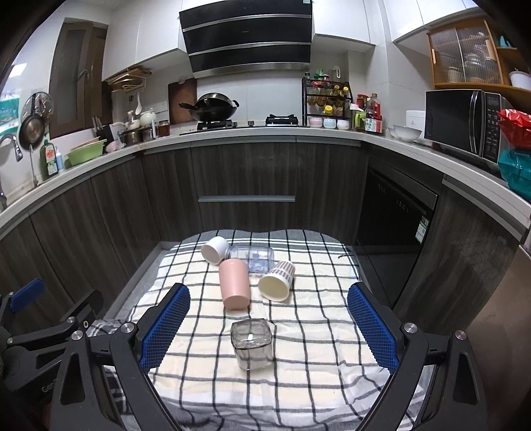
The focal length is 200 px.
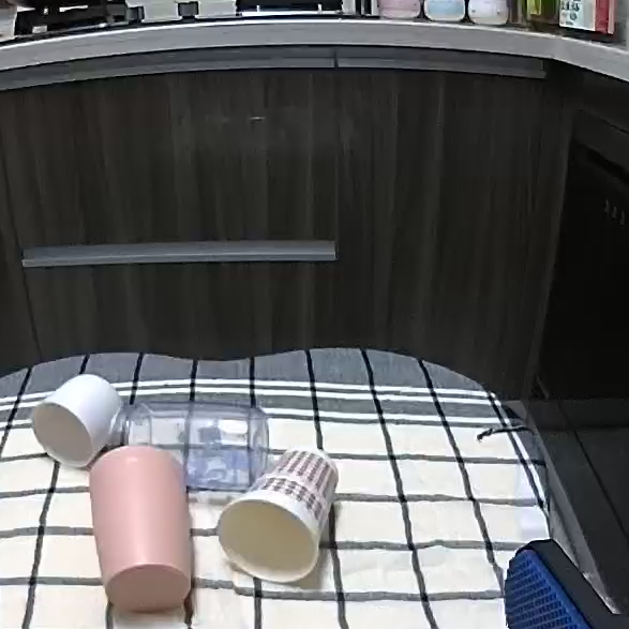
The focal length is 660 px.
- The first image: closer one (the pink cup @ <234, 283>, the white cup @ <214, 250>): the pink cup
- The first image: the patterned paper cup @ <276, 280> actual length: 3.9 inches
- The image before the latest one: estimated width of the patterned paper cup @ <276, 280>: 2.6 inches
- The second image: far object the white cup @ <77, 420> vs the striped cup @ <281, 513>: the white cup
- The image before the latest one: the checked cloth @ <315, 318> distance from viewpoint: 16.1 inches
